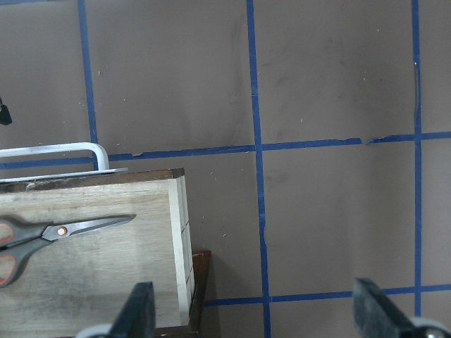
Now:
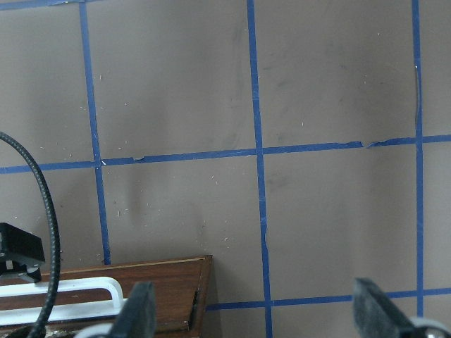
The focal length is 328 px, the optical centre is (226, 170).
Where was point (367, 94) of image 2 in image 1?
[366, 91]
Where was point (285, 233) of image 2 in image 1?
[283, 229]
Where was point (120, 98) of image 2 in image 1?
[119, 94]
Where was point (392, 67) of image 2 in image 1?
[392, 63]
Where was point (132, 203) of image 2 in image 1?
hidden
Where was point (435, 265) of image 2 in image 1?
[433, 261]
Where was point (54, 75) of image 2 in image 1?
[53, 71]
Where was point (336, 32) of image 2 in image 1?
[335, 28]
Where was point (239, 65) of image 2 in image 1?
[238, 61]
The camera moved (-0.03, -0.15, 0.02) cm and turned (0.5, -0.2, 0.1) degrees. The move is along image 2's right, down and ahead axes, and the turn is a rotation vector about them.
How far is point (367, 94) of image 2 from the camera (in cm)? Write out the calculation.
In image 1: (366, 91)
Lens distortion: small
Corrected for the turn = (366, 91) rotated by (-0.5, 0.2, -0.1) degrees = (367, 94)
Shift in x = 367 - 367 = 0 px, too small to triangulate
Depth: about 48.1 cm
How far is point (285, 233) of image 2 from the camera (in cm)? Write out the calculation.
In image 1: (283, 229)
Lens distortion: small
Corrected for the turn = (283, 229) rotated by (-0.5, 0.2, -0.1) degrees = (284, 232)
Shift in x = 284 - 285 = -1 px, too small to triangulate
Depth: about 50.2 cm
